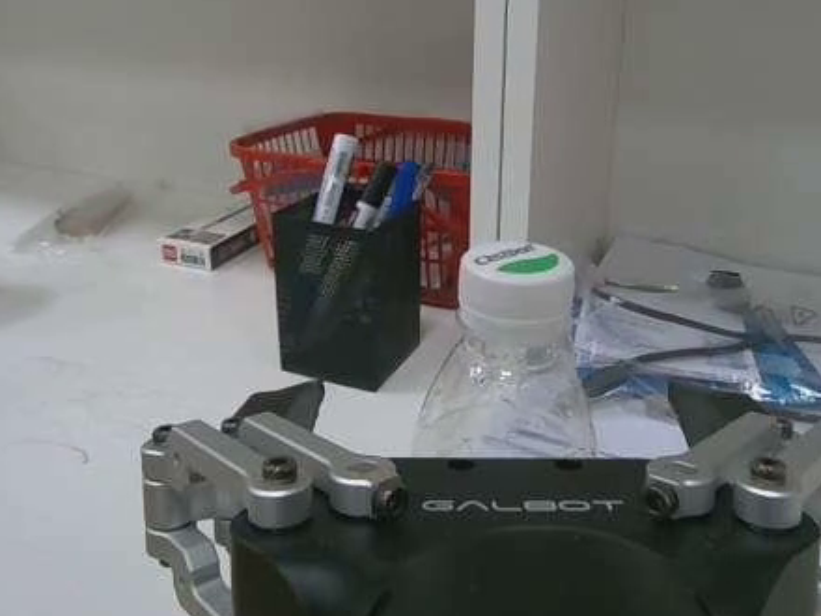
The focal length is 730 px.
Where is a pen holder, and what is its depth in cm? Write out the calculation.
Location: (347, 282)
Edges: (277, 293), (418, 293)
Span in pixels = 418 − 277 = 141 px
Physical span ≈ 9.4 cm
Depth = focal length × physical span / span in pixels = 730 × 9.4 / 141 = 48.7 cm
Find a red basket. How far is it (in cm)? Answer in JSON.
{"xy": [280, 157], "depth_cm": 56.9}
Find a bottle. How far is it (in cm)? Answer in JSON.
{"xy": [504, 394], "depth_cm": 19.9}
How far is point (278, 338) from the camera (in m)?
0.53
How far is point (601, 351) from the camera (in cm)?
44.2
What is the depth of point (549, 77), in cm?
44.3
